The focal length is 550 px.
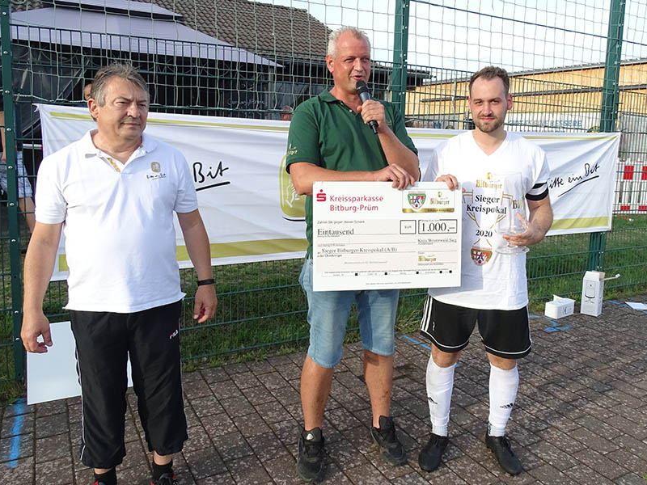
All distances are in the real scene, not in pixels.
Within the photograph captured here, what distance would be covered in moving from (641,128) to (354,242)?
550cm

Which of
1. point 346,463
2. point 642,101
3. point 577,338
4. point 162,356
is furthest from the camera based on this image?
point 642,101

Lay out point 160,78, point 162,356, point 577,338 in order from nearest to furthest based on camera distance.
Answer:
point 162,356 < point 160,78 < point 577,338

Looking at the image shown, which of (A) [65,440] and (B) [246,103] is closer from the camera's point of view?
(A) [65,440]

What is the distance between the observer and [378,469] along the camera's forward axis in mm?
2997

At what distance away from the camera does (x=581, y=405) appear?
150 inches

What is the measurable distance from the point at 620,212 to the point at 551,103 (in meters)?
1.84

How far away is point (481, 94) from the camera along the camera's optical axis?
2.73m

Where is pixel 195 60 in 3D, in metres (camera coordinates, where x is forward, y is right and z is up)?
(4.02, -0.93, 1.32)

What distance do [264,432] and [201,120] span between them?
2222mm

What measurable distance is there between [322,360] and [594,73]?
5210 millimetres

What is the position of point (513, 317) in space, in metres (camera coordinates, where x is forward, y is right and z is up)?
(2.87, 0.99, -0.39)

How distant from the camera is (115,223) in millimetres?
2363

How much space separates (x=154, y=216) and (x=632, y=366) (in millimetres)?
4032

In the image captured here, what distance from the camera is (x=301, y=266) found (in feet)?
20.0

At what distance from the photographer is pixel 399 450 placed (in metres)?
3.05

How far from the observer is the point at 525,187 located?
2.86m

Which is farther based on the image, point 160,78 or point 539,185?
point 160,78

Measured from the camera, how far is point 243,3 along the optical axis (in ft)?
14.1

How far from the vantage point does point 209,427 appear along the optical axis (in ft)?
11.3

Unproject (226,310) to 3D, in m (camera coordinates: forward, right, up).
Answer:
(4.95, -0.87, -0.61)

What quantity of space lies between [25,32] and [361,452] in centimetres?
337

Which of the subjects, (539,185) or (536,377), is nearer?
(539,185)
